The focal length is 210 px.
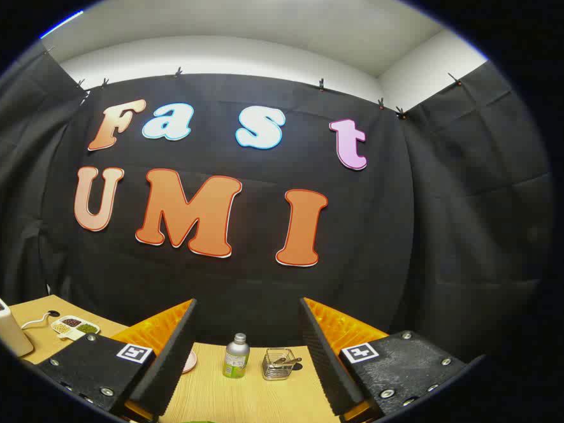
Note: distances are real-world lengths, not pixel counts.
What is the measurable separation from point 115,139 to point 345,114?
1.02m

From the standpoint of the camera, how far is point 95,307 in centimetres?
52.4

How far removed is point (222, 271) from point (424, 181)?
93.8 cm

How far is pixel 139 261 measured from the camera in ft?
1.94

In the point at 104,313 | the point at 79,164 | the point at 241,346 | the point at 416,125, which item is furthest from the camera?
the point at 416,125

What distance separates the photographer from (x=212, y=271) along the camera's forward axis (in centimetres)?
63.2

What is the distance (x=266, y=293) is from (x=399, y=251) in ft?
1.88

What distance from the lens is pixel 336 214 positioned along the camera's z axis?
28.95 inches

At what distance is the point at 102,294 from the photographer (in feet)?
1.78

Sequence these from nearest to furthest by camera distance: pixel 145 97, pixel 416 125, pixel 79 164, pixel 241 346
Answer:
pixel 241 346 < pixel 79 164 < pixel 145 97 < pixel 416 125

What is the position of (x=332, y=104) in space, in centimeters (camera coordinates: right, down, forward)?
(24.9, -56.0, 82.4)

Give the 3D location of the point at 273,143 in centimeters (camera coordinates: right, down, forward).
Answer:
(-2.5, -28.8, 73.8)

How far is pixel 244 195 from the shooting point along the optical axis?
68.6 centimetres

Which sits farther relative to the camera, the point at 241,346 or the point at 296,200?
the point at 296,200

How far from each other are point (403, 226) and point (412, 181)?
25.4cm

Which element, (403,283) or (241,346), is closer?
(241,346)

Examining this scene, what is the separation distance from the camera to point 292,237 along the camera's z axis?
0.69 meters

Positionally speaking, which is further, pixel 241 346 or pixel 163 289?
pixel 163 289

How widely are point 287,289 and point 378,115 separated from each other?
99.5cm

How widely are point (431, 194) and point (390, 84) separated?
891 mm

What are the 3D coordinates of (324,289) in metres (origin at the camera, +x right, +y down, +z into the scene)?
(0.157, 0.314, 0.687)

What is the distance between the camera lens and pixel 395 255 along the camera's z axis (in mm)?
760

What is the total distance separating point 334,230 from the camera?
72.4cm
